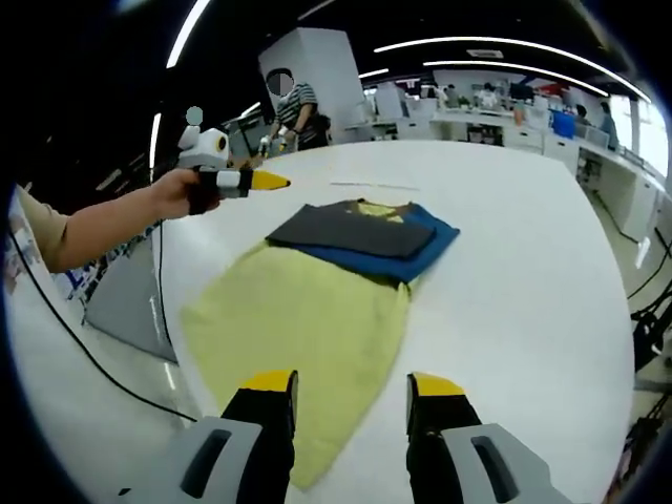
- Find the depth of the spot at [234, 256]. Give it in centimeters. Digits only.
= 42.4
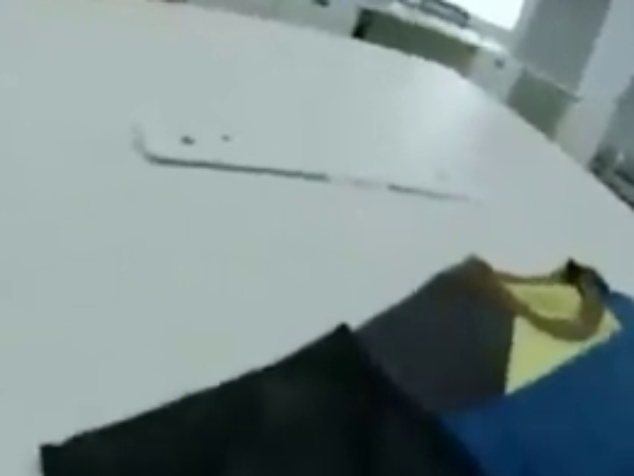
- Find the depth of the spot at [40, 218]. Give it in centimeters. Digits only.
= 22.4
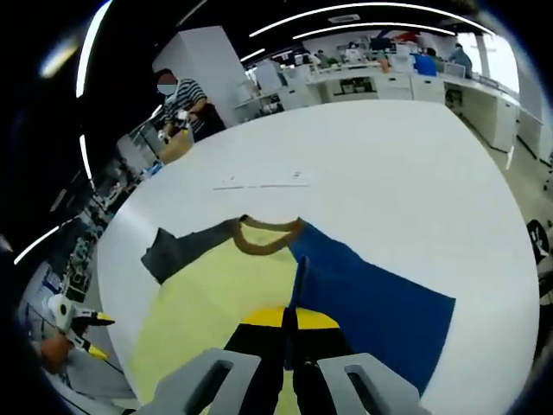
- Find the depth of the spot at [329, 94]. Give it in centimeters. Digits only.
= 227.4
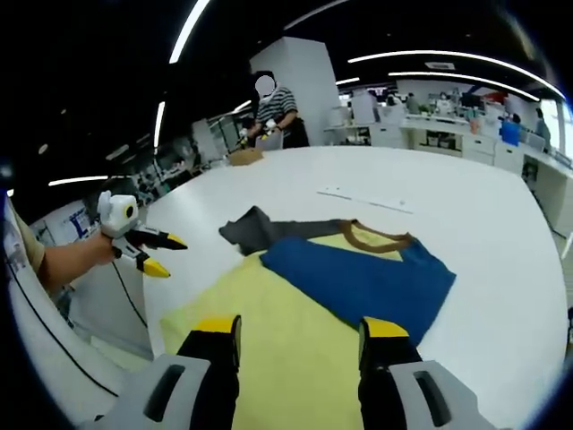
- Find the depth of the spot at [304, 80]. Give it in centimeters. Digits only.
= 236.6
